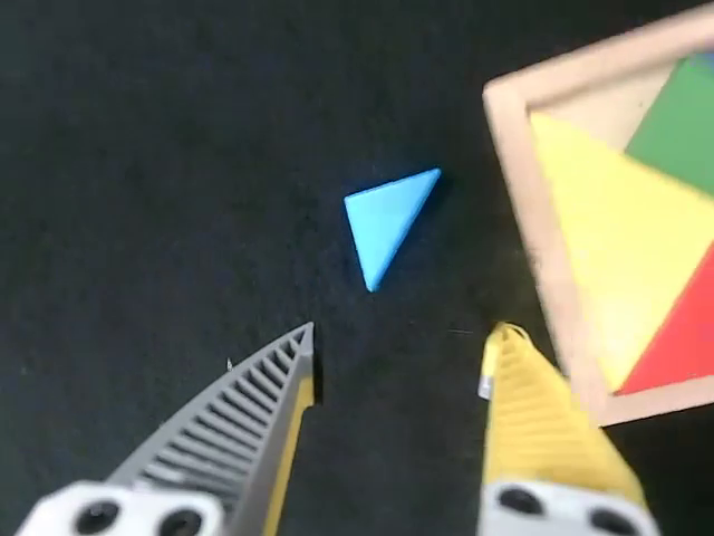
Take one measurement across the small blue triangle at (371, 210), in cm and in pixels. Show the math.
True size ≈ 2.4 cm
Edges: (346, 196), (409, 232)
Apparent size = √((409 − 346)² + (232 − 196)²) = 73 px
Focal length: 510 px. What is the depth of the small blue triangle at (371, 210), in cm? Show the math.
Depth = focal length × true size / apparent size = 510 × 2.4 / 73 = 16.8 cm
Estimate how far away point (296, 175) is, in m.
0.178
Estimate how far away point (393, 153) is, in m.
0.171
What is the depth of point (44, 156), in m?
0.194
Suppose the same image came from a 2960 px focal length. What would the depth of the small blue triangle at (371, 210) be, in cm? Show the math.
Depth = focal length × true size / apparent size = 2960 × 2.4 / 73 = 97.3 cm
